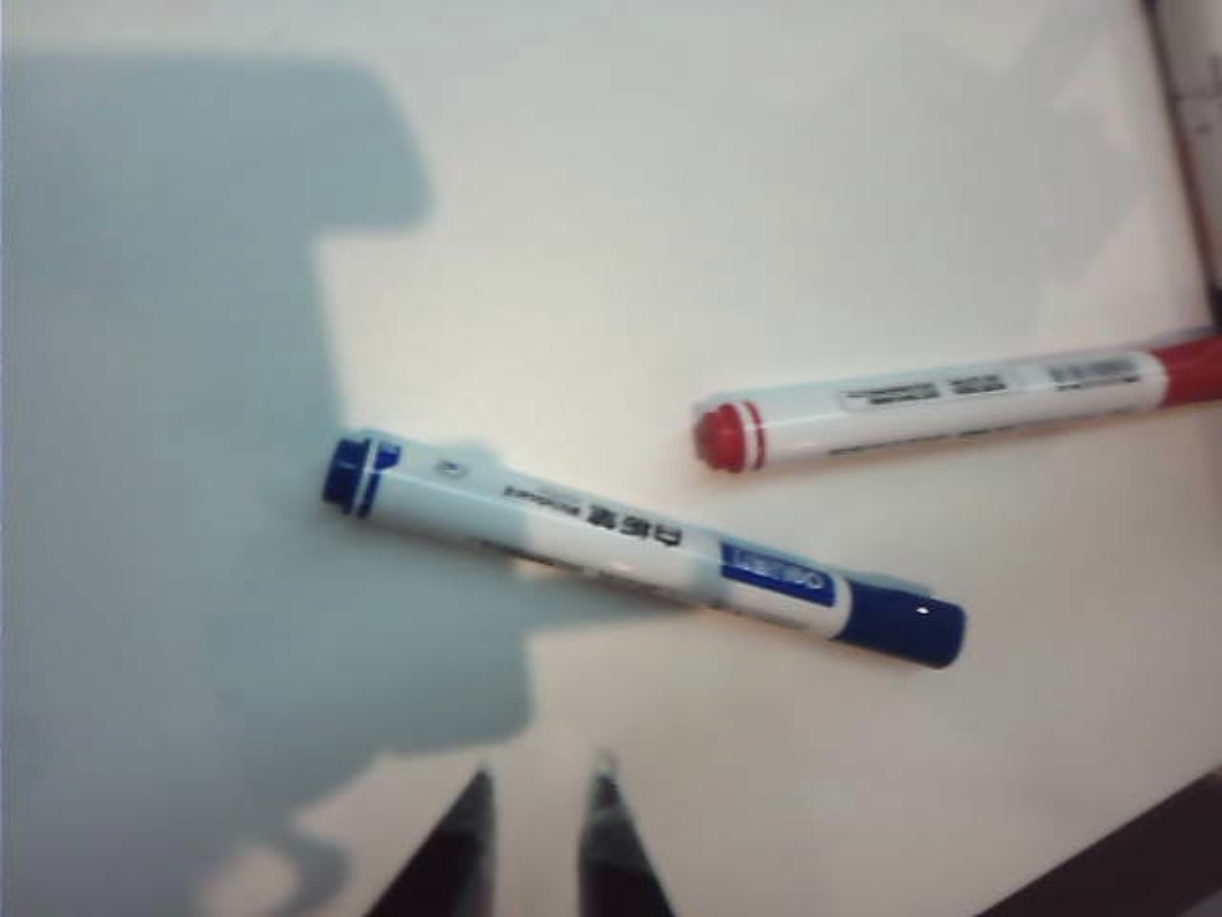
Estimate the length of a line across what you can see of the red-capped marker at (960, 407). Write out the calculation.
Physical size ≈ 1.6 cm
Endpoints: (955, 367), (965, 437)
Apparent size = √((965 − 955)² + (437 − 367)²) = 71 px
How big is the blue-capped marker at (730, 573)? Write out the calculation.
Physical size ≈ 14.4 cm
Endpoints: (331, 465), (963, 637)
Apparent size = √((963 − 331)² + (637 − 465)²) = 655 px
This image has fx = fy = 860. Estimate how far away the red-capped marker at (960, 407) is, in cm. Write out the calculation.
Distance = focal length × physical size / apparent size = 860 × 1.6 / 71 = 19.4 cm
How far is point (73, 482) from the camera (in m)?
0.159
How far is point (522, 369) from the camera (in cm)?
17.8
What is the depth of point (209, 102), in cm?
15.7
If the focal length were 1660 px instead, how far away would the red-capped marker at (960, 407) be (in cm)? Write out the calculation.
Distance = focal length × physical size / apparent size = 1660 × 1.6 / 71 = 37.4 cm
